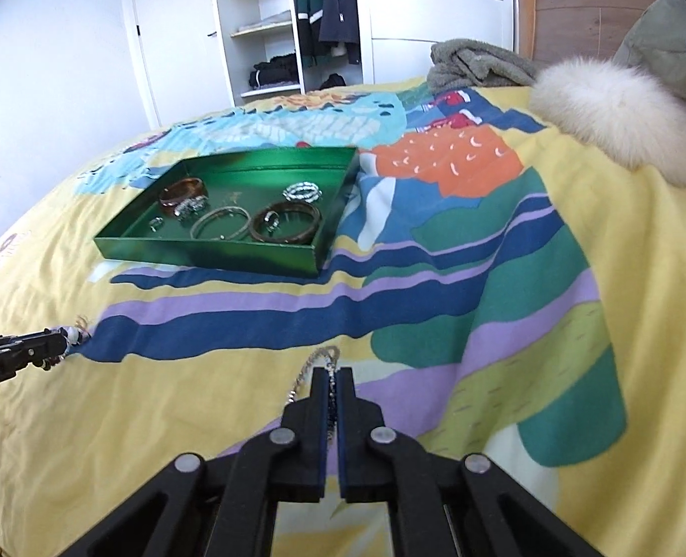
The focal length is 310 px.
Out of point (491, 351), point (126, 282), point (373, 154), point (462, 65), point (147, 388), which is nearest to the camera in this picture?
point (491, 351)

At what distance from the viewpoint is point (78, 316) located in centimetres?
24.1

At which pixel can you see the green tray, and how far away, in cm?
(217, 258), 26.6 cm

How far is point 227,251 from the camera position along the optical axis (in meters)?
0.256

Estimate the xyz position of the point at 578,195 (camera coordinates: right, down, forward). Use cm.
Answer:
(18.7, -6.9, 18.4)

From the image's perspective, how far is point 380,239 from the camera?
0.856ft

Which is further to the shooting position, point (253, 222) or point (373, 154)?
point (373, 154)

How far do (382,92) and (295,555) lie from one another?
1.066 metres

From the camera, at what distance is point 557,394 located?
0.116 metres

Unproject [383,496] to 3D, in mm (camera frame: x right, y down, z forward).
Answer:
(11, 55, 63)

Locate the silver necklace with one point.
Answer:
(331, 367)

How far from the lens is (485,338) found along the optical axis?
0.167 meters

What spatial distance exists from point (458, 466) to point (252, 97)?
1889mm

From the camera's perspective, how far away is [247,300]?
242mm

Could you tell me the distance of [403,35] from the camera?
3.508ft

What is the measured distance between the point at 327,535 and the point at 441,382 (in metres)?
0.110

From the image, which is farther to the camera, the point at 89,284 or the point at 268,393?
the point at 89,284

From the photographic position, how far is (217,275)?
268 millimetres

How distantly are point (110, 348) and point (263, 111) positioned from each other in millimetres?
771
